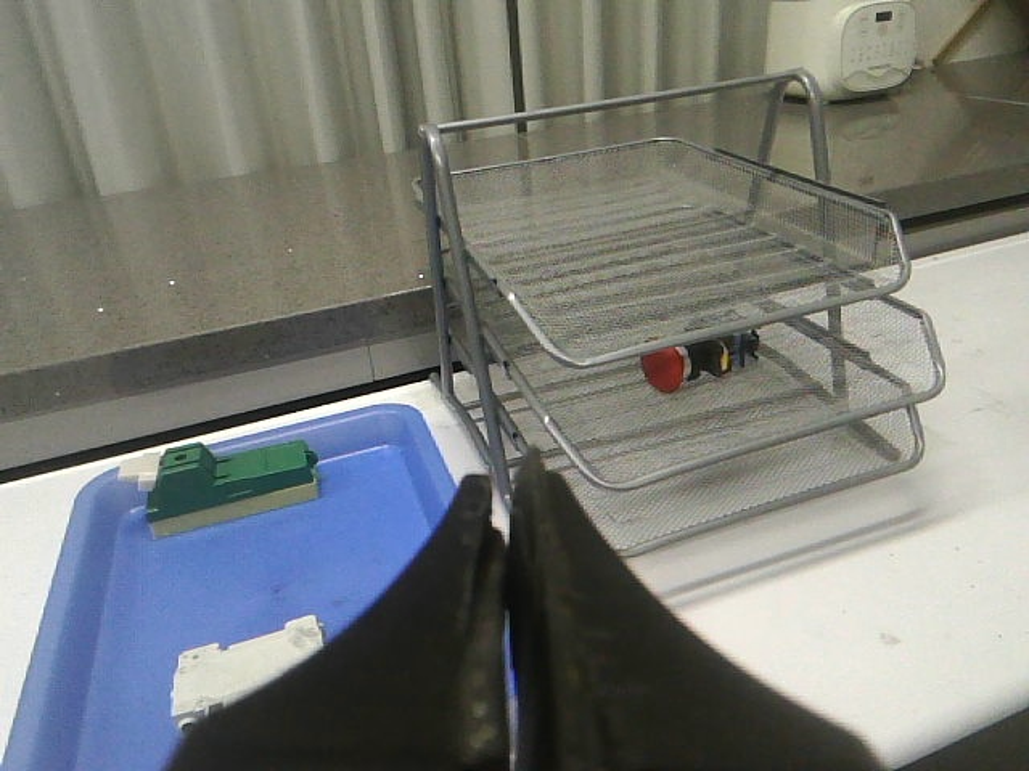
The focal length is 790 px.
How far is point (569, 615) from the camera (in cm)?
7.8
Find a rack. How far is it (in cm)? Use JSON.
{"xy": [584, 261], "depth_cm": 58.0}
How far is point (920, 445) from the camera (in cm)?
51.8
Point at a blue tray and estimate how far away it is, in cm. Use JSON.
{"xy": [134, 601], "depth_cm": 52.0}
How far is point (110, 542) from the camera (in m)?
0.57
